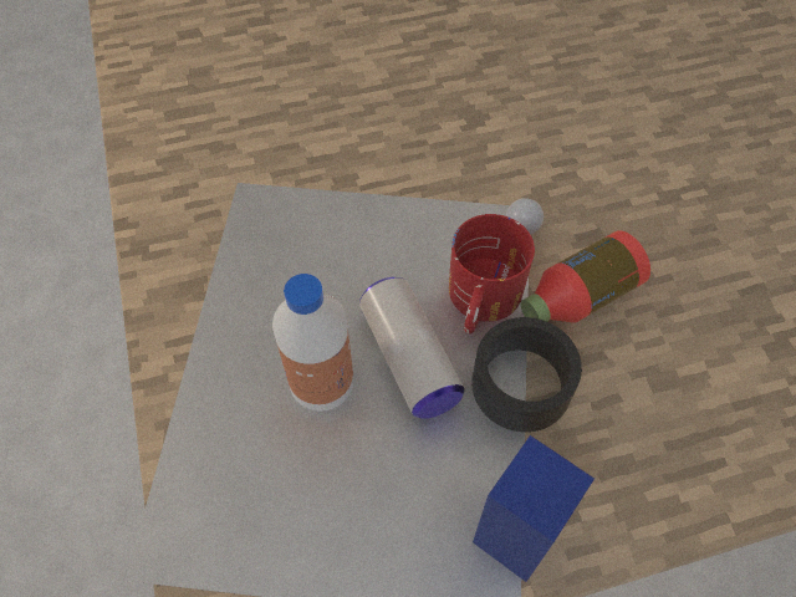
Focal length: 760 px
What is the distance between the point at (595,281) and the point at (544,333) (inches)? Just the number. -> 3
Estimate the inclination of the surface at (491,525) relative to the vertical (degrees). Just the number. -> 0
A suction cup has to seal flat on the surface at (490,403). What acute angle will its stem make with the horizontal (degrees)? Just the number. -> 1
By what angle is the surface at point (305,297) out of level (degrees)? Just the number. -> 1
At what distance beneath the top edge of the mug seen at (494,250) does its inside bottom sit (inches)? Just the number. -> 3
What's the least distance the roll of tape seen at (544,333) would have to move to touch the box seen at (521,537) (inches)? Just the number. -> 2
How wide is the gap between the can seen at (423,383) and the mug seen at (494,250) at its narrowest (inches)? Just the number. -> 1
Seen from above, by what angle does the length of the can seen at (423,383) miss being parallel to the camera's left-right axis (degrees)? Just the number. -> 66
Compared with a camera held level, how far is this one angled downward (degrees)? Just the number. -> 59
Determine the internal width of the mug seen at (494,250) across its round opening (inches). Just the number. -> 3
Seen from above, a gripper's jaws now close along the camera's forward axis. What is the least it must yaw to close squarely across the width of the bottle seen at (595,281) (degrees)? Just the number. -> 32
